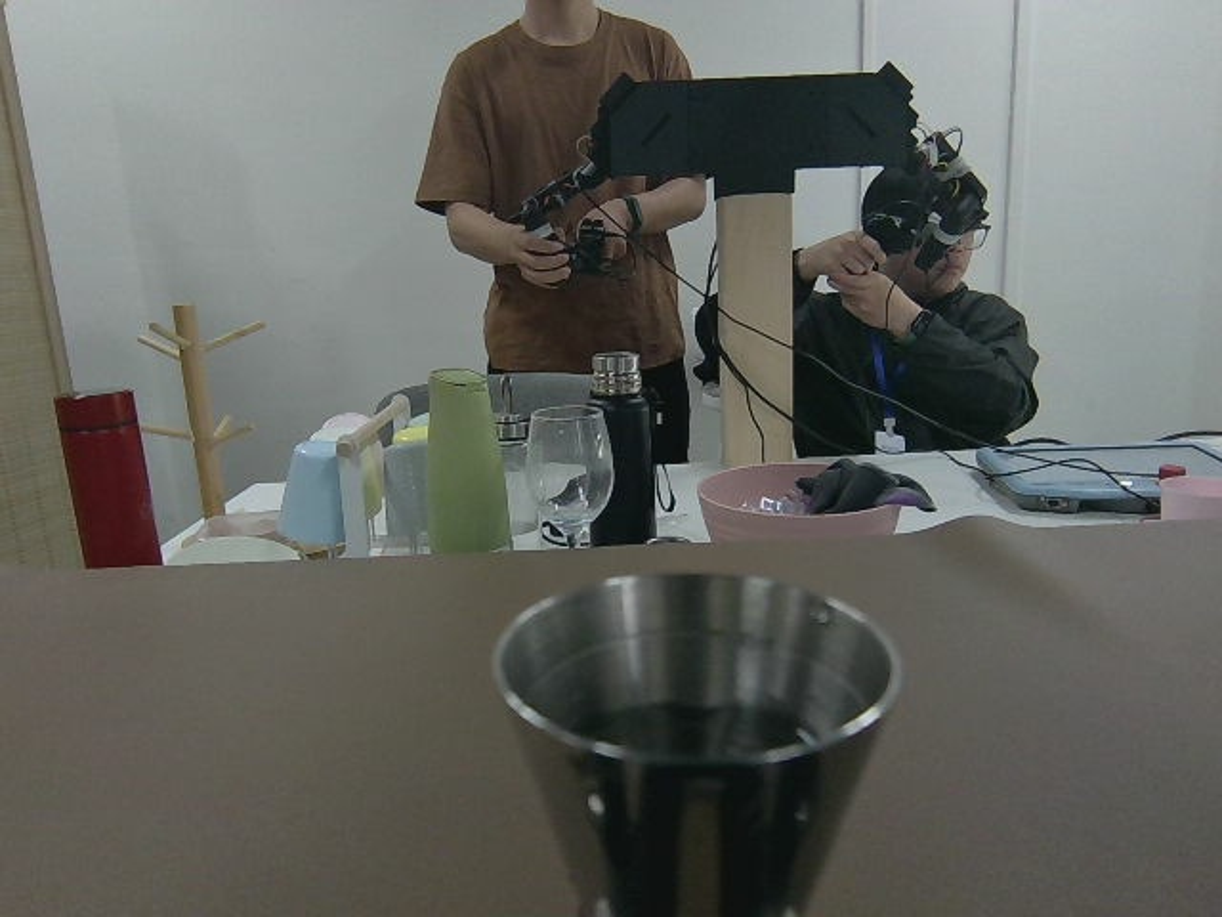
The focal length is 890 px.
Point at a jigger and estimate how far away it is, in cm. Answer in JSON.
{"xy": [697, 711], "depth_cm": 21.4}
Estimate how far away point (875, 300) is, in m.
1.50
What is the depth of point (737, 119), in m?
1.19
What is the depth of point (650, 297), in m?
1.67
